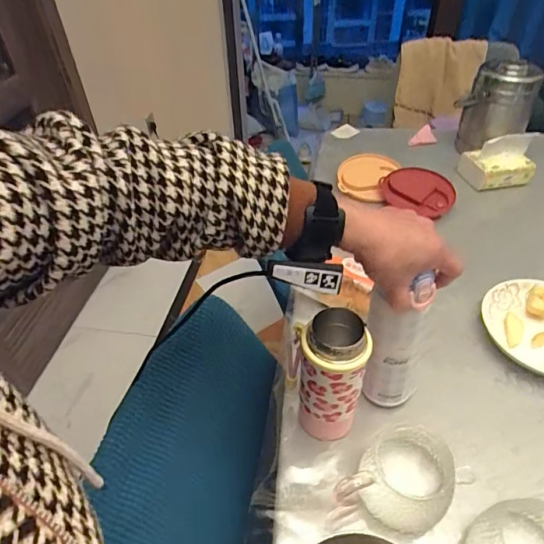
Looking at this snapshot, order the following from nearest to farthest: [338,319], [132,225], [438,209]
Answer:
[132,225], [338,319], [438,209]

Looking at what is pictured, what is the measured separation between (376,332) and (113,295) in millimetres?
1398

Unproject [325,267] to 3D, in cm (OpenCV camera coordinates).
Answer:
(4.9, -0.4, 38.8)

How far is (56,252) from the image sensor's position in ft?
0.857

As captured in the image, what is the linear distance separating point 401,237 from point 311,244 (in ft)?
0.279

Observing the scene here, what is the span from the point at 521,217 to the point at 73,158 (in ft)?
3.647

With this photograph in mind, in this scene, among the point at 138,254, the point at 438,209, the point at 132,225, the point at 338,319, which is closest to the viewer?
the point at 132,225

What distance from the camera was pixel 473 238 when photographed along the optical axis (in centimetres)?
103.2

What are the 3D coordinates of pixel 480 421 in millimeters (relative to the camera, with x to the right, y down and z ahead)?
(269, 193, 547)

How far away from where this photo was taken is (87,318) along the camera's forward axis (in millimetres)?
1664

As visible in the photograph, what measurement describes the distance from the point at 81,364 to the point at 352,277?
1.313 meters

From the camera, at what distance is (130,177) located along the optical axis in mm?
295

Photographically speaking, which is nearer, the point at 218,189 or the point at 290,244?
the point at 218,189

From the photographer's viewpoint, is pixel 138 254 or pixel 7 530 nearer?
pixel 7 530

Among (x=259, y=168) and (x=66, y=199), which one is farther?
(x=259, y=168)

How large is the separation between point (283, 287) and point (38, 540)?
0.604 metres

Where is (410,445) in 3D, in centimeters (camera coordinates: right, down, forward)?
(16.4, 20.6, 50.2)

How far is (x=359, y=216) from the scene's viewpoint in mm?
375

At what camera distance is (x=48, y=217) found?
25.2 centimetres

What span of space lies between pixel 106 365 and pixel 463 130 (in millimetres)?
1423

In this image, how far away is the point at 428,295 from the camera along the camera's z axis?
430mm

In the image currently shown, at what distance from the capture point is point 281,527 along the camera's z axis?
1.573 ft

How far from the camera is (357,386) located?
0.462 metres
